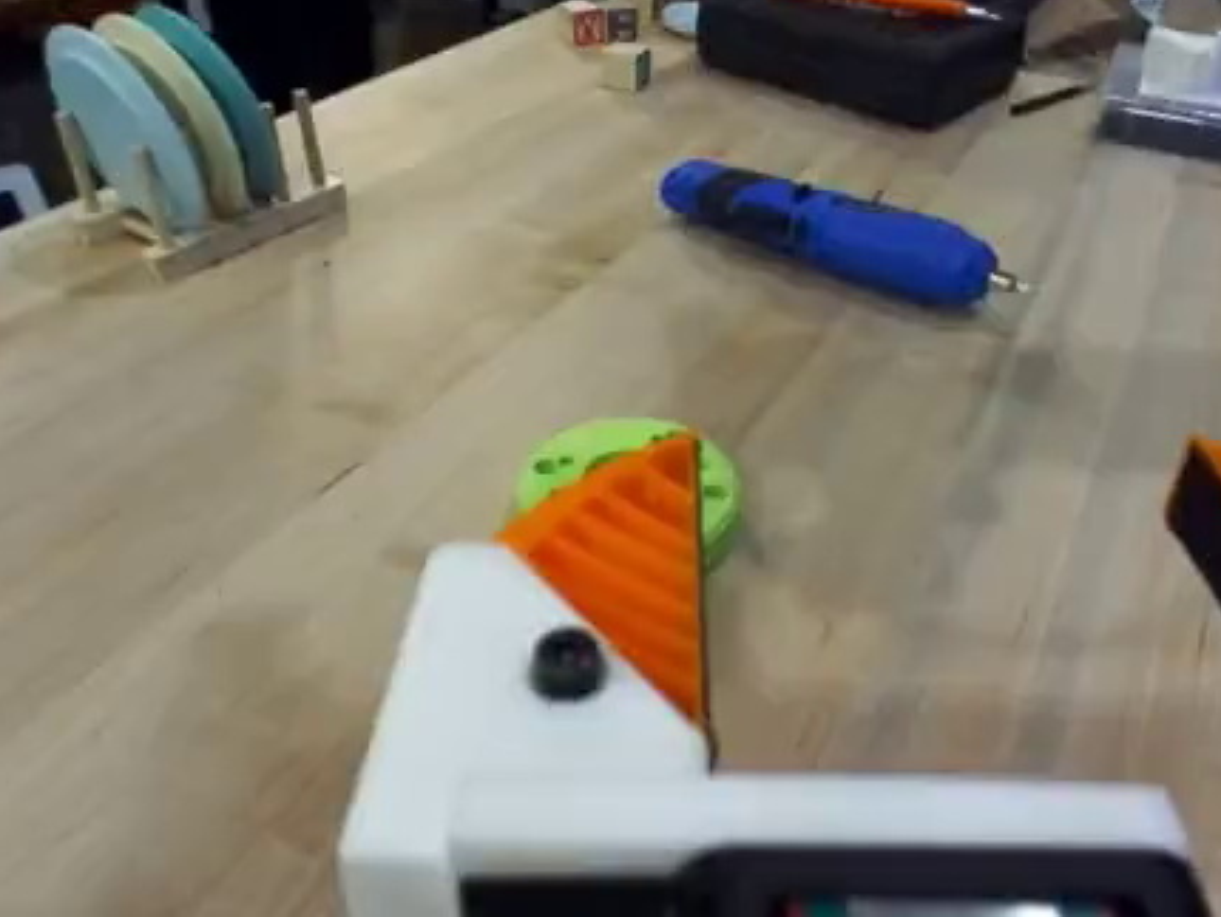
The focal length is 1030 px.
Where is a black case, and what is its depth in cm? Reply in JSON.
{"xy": [910, 69], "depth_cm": 76.7}
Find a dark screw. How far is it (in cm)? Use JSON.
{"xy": [569, 671], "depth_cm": 12.4}
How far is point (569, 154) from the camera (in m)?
0.725
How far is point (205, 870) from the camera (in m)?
0.293
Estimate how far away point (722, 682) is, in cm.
35.7
